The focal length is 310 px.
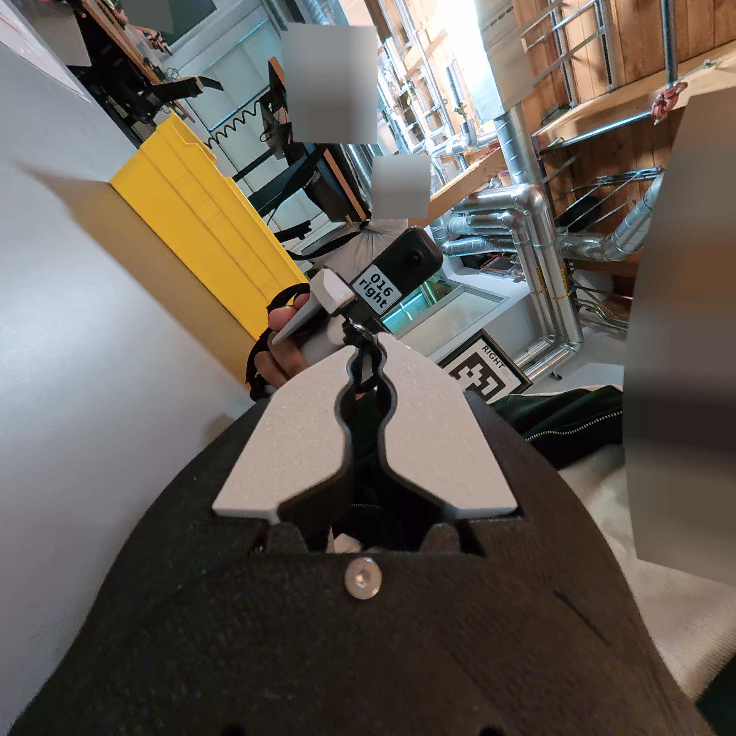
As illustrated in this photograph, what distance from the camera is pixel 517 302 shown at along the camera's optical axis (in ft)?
10.494

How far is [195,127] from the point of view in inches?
194.02

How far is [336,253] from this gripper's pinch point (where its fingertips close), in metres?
2.018

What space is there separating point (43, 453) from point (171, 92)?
3.983 metres

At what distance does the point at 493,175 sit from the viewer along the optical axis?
2.849 m

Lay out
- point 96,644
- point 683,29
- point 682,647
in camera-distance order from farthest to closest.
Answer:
point 683,29
point 682,647
point 96,644

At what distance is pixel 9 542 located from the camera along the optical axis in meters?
0.094

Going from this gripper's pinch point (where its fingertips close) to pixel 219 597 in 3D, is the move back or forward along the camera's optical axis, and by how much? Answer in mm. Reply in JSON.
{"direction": "back", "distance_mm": 96}

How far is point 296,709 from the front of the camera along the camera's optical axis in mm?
38

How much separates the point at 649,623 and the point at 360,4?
5.267 m

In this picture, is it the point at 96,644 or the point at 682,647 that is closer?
the point at 96,644

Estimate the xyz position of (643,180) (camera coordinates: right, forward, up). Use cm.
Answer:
(222.9, 249.5, 151.3)

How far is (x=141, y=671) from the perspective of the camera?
41 millimetres

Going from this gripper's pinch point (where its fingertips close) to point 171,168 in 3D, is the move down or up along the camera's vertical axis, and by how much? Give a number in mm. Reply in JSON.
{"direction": "up", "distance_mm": 203}

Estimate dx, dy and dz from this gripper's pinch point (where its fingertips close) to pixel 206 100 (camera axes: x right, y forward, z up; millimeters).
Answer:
(-2614, 4842, 4308)

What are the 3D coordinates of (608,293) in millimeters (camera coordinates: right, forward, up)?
(2284, 2932, 704)

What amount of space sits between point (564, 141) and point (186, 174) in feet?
9.592

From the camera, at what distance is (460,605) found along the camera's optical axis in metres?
0.047

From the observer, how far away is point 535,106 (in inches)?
105.95

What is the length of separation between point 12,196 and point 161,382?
0.143 meters

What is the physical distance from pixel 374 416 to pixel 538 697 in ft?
1.070

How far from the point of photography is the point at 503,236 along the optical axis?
3233mm

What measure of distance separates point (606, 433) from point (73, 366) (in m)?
0.432

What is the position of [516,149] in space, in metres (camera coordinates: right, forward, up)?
(1.149, 2.382, 1.684)

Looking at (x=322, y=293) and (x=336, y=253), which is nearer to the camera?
(x=322, y=293)

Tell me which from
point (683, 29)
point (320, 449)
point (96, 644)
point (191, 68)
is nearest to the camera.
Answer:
point (96, 644)

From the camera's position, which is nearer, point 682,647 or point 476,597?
point 476,597
